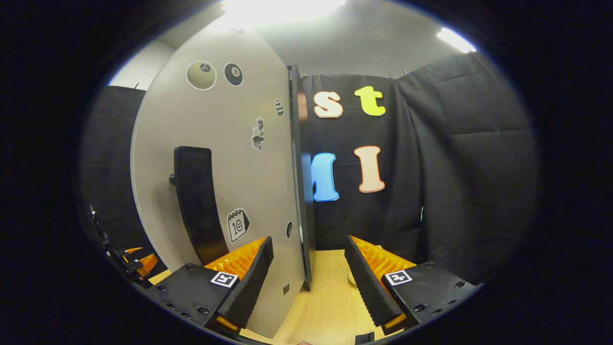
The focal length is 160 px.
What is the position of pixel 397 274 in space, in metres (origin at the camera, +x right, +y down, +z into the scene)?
(0.056, 0.068, 0.062)

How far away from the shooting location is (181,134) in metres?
0.09

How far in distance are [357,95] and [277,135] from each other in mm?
899

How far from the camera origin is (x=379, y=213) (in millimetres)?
819

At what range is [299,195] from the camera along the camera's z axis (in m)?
0.36

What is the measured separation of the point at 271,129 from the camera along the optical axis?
0.844ft

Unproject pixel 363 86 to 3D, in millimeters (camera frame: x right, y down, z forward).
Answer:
(407, -745, 878)

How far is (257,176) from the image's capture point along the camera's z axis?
212 mm

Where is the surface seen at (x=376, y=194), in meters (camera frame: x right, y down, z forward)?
(0.402, 0.124, 0.823)

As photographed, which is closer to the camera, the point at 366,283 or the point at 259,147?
the point at 366,283

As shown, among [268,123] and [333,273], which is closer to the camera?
[268,123]

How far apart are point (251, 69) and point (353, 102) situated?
0.87m

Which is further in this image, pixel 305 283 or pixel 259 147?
pixel 305 283

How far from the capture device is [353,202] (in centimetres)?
82.8

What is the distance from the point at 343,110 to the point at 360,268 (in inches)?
38.08

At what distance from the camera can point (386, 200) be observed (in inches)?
32.18

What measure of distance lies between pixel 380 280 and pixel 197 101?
220 millimetres

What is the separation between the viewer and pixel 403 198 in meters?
0.79

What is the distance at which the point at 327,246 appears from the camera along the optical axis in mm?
830

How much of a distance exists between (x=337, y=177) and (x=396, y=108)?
70.3 cm

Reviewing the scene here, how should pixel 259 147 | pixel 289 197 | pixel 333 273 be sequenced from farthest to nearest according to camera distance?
pixel 333 273 > pixel 289 197 > pixel 259 147

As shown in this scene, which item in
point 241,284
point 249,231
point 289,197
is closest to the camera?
point 241,284

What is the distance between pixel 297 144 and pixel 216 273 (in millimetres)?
325
